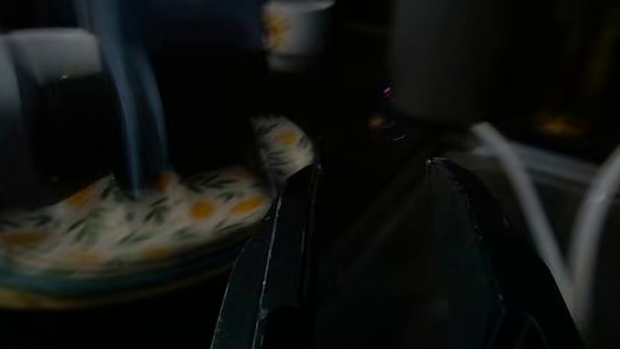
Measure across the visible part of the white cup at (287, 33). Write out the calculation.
Actual size ≈ 7.3 cm
Edge pixels: (266, 33), (324, 33)
Size in the image = 324 − 266 = 58 px
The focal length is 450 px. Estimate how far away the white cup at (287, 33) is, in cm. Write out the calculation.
Depth = focal length × actual size ÷ size in the image = 450 × 7.3 ÷ 58 = 56.6 cm
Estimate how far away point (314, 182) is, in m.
0.096
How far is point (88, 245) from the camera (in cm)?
20.6
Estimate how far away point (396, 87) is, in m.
0.487
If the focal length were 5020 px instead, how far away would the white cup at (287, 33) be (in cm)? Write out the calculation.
Depth = focal length × actual size ÷ size in the image = 5020 × 7.3 ÷ 58 = 631.8 cm
